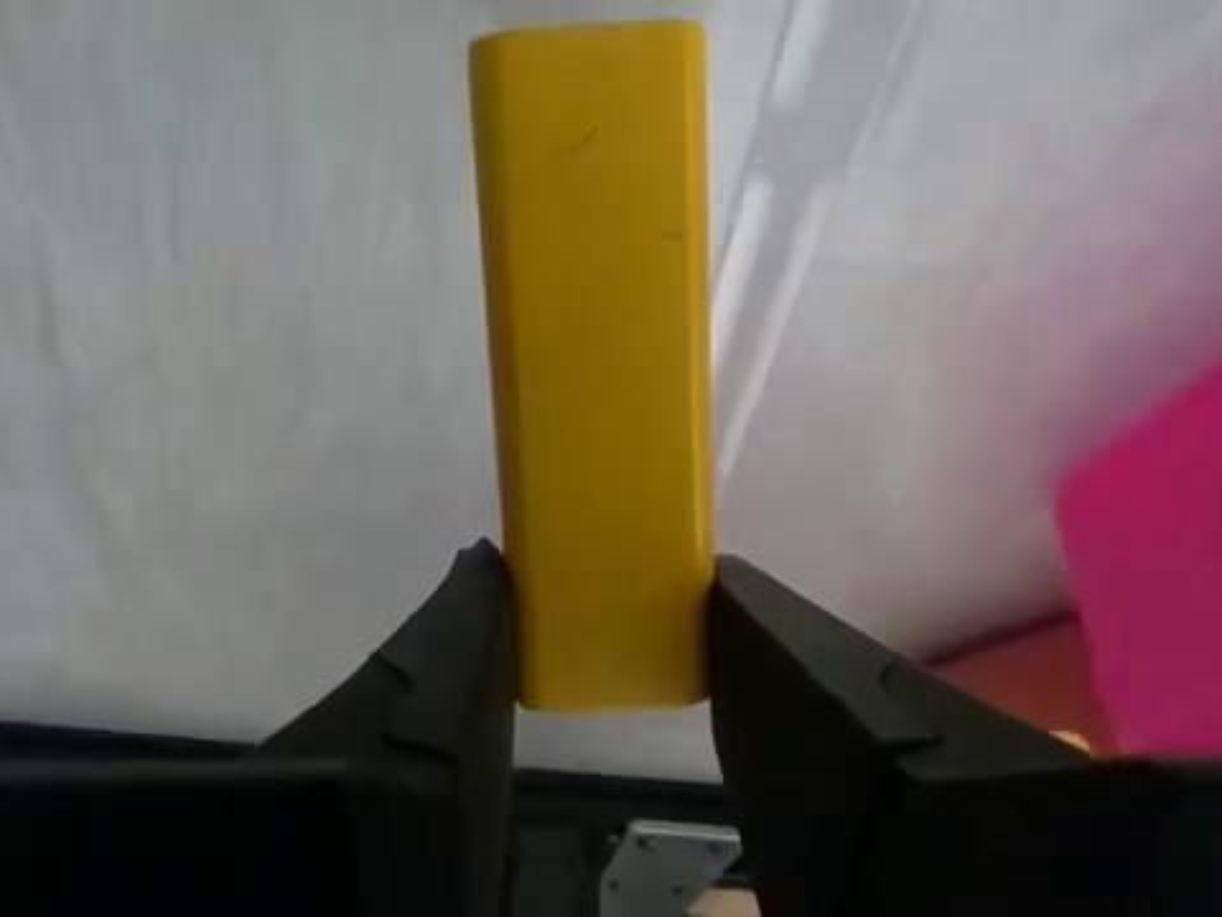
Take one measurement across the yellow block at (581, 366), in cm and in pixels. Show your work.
Actual size: about 2.4 cm
Endpoints: (492, 368), (706, 364)
Size in the image = sqrt((706 - 492)^2 + (368 - 364)^2) = 214 px
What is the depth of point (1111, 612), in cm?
19.1
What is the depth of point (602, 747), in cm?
32.8
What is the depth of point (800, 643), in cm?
7.8
